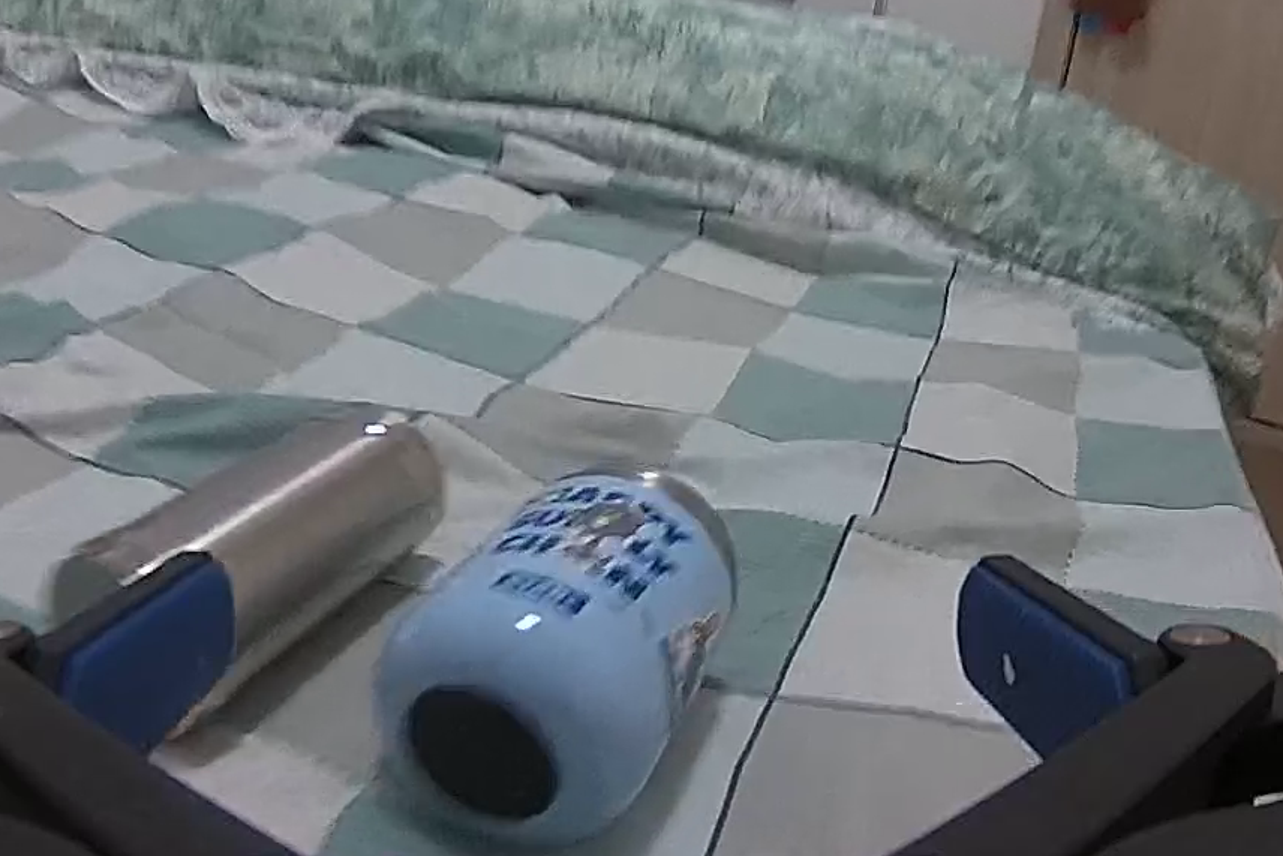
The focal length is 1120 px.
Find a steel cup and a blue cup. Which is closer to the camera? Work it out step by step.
Steel cup: at (276, 568), depth ≈ 32.0 cm
Blue cup: at (561, 658), depth ≈ 27.5 cm
Compare the depths: 27.5 < 32.0
Answer: blue cup
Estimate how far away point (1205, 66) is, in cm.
183.9
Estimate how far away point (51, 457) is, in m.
0.43
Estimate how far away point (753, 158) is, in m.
0.91
